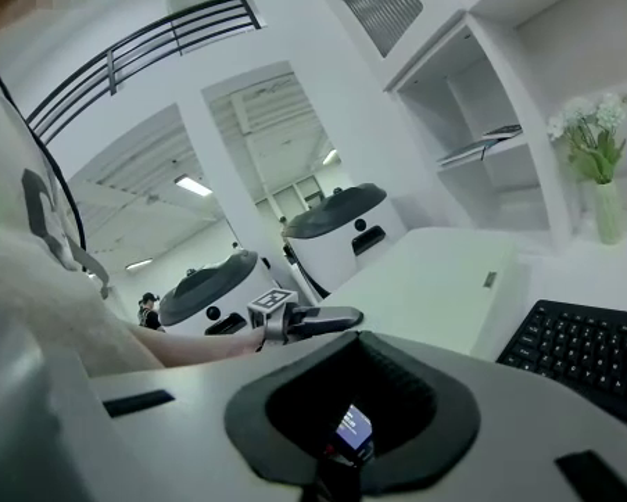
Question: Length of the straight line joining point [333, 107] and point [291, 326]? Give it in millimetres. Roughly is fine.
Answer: About 1441 mm.

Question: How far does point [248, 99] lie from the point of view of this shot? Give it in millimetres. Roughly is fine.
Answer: About 2095 mm.

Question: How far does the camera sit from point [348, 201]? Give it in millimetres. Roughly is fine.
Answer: About 863 mm.

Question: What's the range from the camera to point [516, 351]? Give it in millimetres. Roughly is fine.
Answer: About 181 mm.

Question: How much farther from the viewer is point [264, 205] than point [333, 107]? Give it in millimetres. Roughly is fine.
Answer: About 2864 mm.

